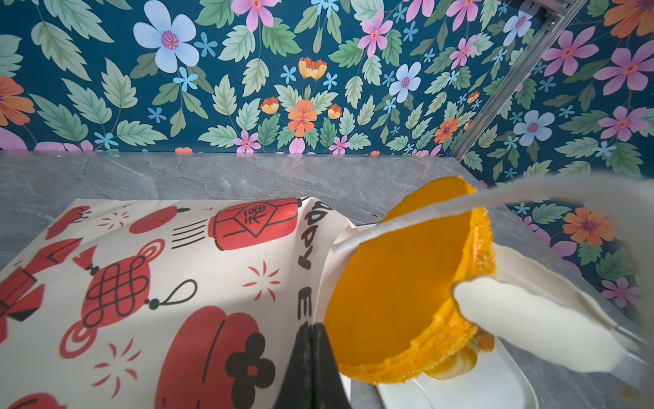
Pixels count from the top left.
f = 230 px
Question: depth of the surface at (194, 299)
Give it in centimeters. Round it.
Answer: The surface at (194, 299) sits about 15 centimeters away.

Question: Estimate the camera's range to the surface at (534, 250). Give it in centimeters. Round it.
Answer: That's 54 centimeters.

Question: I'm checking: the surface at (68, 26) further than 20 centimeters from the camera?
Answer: yes

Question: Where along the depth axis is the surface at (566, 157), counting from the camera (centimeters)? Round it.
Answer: Close to 58 centimeters.

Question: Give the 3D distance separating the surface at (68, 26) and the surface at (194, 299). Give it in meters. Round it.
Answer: Somewhere around 0.43 meters.

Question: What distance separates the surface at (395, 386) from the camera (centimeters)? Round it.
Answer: Roughly 28 centimeters.

